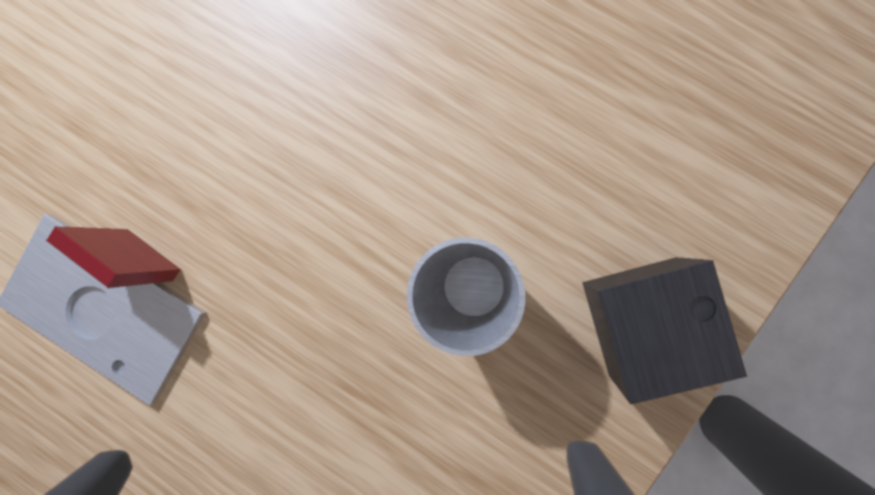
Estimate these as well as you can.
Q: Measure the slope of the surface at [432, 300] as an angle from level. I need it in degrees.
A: around 83 degrees
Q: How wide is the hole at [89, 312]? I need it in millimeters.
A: around 39 mm
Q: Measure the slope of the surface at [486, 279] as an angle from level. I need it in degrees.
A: around 0 degrees
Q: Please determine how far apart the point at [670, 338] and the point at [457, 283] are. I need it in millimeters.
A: around 142 mm
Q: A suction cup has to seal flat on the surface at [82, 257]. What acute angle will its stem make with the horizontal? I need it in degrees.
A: around 89 degrees
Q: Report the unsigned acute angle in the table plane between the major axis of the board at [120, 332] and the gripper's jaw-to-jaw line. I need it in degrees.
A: around 32 degrees
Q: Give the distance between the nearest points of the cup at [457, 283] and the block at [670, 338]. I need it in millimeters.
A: around 40 mm
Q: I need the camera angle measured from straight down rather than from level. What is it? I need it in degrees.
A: around 7 degrees
